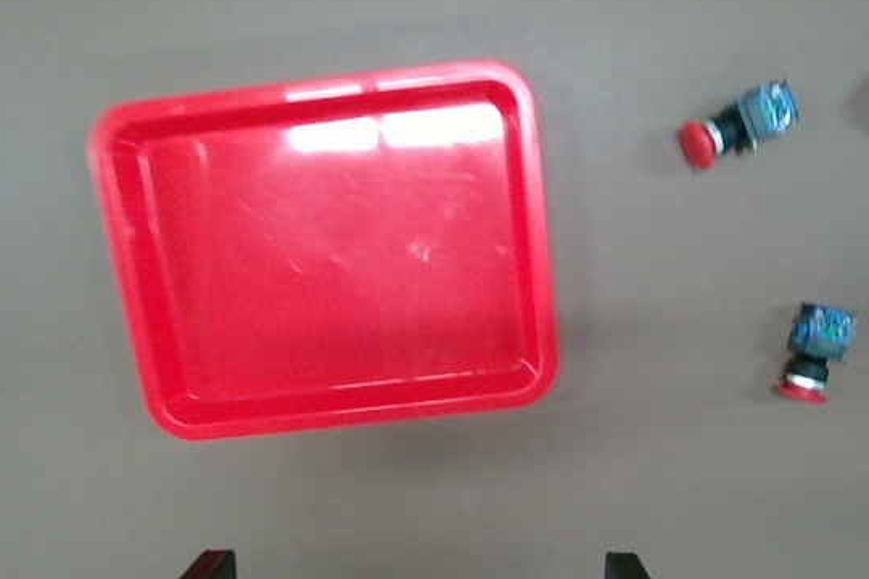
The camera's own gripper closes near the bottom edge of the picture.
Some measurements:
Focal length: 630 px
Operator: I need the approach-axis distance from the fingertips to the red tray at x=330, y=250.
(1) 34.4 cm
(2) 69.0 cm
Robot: 1
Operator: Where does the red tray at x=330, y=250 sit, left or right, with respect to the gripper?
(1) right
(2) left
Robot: 2
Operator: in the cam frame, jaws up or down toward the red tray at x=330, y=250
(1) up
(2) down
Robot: 1
